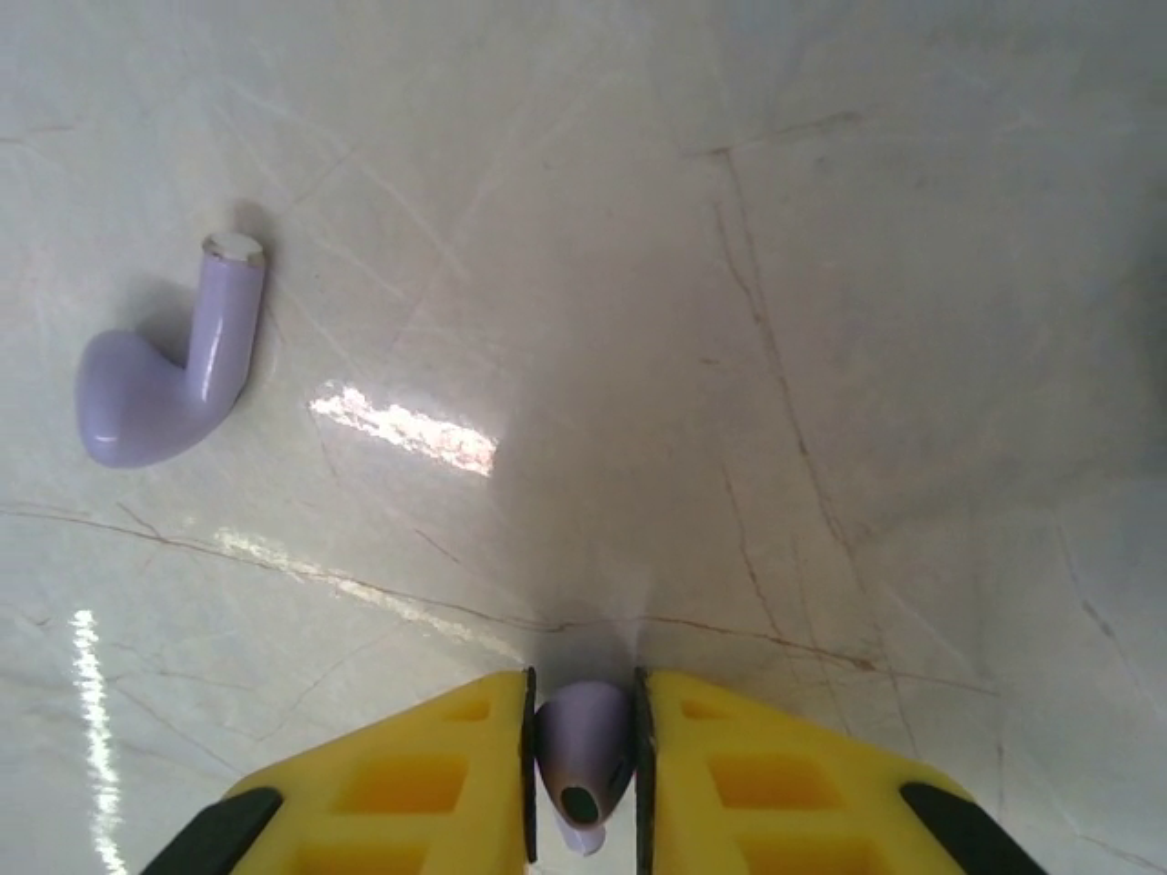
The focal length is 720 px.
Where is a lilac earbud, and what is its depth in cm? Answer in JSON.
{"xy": [148, 409], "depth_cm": 8.0}
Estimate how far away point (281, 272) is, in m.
0.078
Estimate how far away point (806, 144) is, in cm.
6.0
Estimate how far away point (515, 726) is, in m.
0.074
